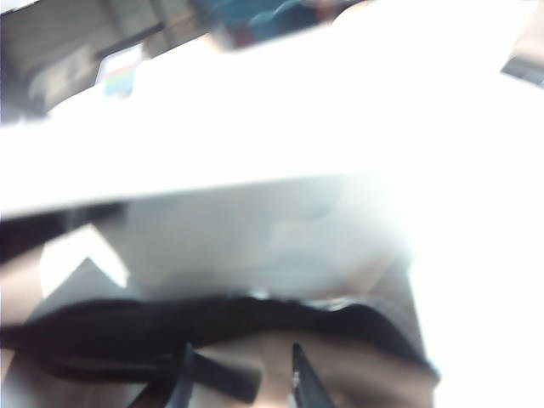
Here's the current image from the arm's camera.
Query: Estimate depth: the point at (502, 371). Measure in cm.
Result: Roughly 25.3 centimeters from the viewpoint.
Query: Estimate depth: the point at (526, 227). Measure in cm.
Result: Roughly 32.1 centimeters from the viewpoint.
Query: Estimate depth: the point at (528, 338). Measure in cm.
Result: Roughly 26.2 centimeters from the viewpoint.
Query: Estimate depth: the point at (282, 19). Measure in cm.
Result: Roughly 57.2 centimeters from the viewpoint.
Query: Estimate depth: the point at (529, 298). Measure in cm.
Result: Roughly 28.0 centimeters from the viewpoint.
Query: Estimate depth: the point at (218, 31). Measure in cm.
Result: Roughly 66.5 centimeters from the viewpoint.
